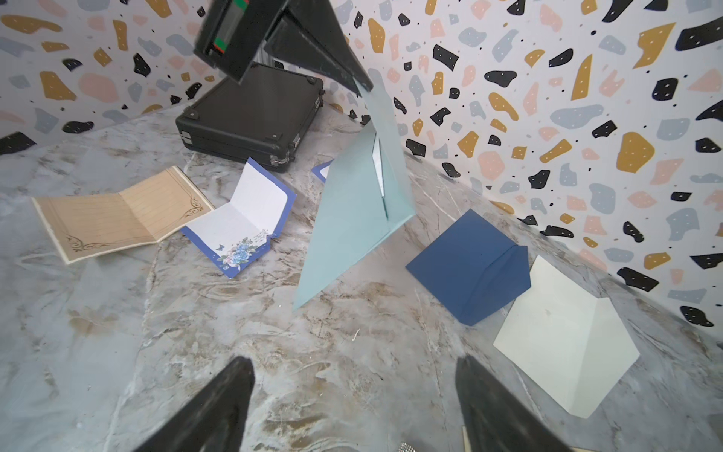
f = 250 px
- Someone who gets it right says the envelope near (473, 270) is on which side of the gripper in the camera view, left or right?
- Right.
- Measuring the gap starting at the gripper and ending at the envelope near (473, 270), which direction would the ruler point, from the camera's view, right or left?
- Right.
